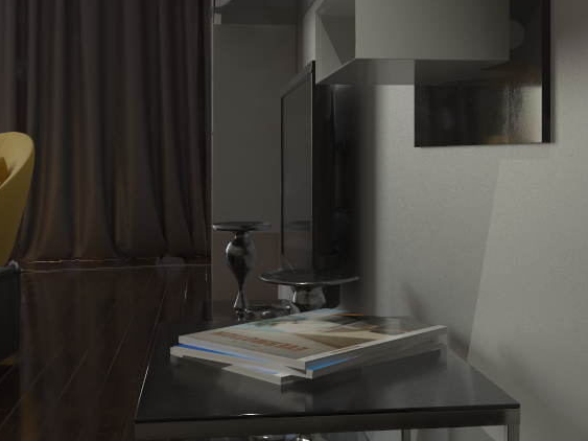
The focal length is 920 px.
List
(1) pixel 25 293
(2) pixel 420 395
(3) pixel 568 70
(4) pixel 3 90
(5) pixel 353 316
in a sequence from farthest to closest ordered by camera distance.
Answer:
(4) pixel 3 90, (1) pixel 25 293, (5) pixel 353 316, (2) pixel 420 395, (3) pixel 568 70

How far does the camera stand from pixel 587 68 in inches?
39.7

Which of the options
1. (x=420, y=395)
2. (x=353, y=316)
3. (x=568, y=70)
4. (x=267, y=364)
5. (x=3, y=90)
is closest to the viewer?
(x=568, y=70)

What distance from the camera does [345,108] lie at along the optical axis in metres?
2.79

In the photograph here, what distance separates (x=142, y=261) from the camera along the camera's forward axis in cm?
746

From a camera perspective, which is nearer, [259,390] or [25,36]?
[259,390]

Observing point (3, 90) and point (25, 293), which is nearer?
point (25, 293)

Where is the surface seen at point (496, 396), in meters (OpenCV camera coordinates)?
(0.25, 0.21, 1.13)

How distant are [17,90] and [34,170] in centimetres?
64

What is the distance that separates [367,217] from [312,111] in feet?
1.04

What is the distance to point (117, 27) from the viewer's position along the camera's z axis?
7374 millimetres

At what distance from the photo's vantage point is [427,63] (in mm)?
1273

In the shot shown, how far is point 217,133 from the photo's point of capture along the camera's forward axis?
4.22 m

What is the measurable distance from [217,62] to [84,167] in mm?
3468

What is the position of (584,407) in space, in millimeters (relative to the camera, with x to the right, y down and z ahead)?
(328, 210, 1041)

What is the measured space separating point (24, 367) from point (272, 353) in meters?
2.81

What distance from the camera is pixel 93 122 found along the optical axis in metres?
7.29

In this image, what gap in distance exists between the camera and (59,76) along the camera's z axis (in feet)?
23.7

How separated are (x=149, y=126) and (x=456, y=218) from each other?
20.3ft

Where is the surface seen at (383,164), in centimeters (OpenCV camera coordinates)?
(22, -13, 219)

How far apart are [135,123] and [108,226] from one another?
0.88 metres

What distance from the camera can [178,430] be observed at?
3.47ft

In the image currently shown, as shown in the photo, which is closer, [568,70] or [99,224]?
[568,70]
